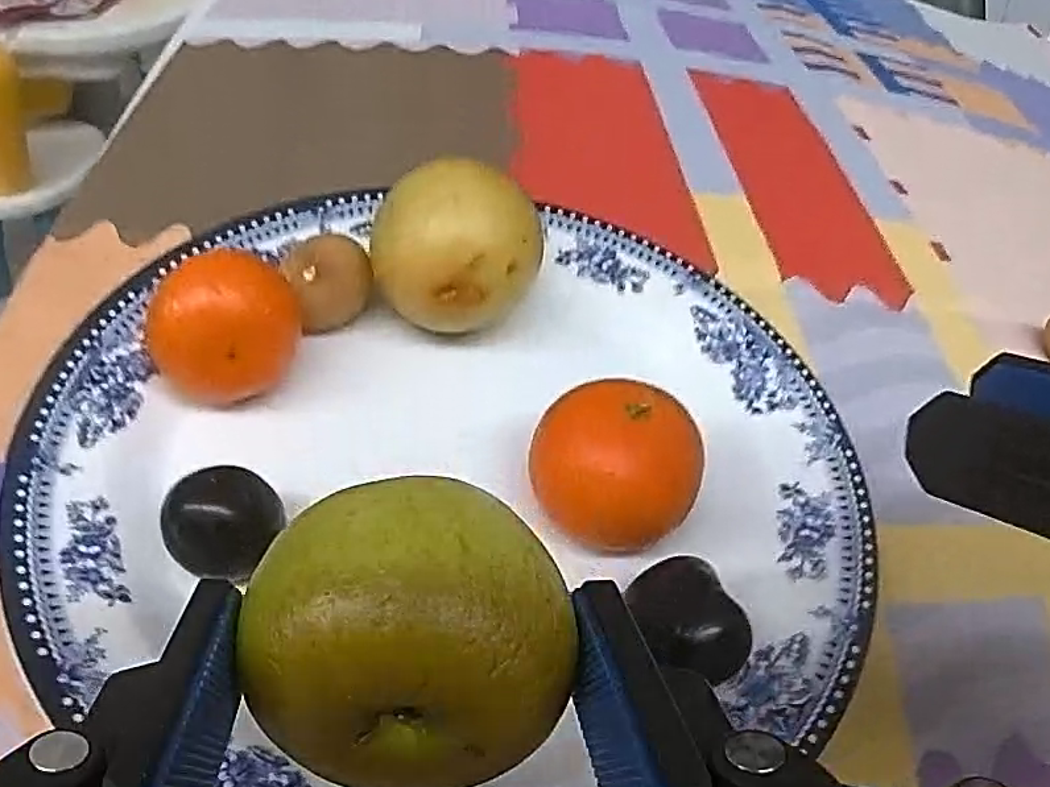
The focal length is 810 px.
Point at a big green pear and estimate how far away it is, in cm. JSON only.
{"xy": [409, 638], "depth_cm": 9.5}
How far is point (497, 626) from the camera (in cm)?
9.7
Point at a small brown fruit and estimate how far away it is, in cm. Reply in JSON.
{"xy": [326, 282], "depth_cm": 22.0}
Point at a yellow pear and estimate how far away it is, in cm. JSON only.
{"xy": [458, 265], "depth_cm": 20.6}
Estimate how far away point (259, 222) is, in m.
0.251
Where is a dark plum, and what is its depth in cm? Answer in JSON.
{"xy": [220, 522], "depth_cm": 16.6}
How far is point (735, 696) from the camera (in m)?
0.154
